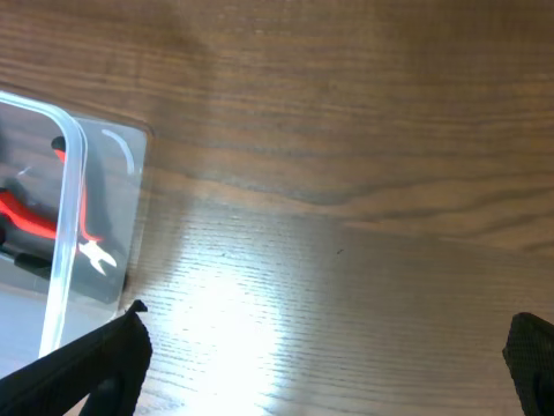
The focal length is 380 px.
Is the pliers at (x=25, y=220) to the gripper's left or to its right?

left

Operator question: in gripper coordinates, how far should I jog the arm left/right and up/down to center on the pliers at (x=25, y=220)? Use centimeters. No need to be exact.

24 to the left, 6 down

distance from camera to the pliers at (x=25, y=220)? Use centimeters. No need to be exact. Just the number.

29

